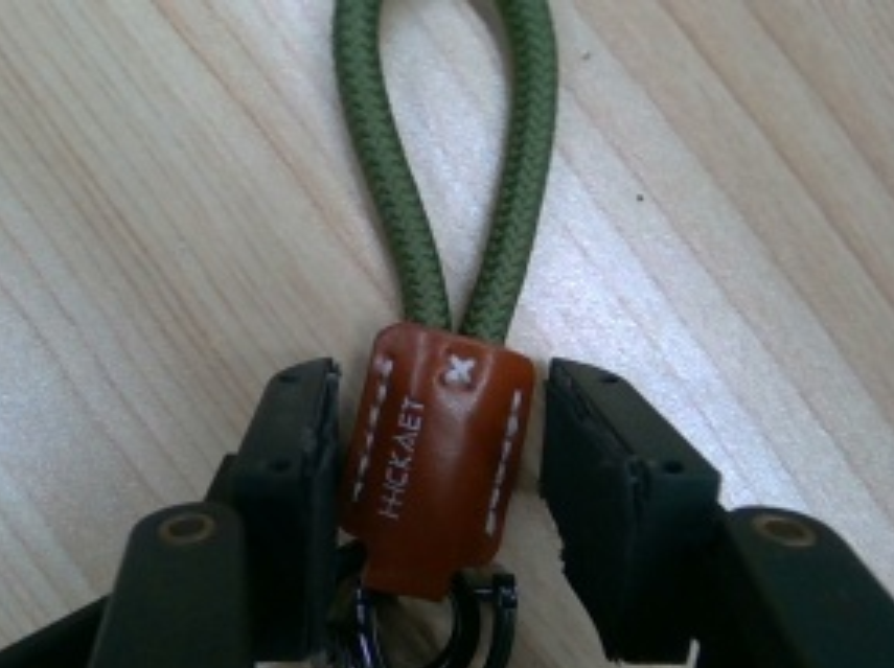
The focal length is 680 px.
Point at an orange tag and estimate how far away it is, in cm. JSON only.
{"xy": [447, 387], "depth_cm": 9.7}
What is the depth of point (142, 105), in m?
0.109
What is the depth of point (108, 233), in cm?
10.9
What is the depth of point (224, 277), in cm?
10.9
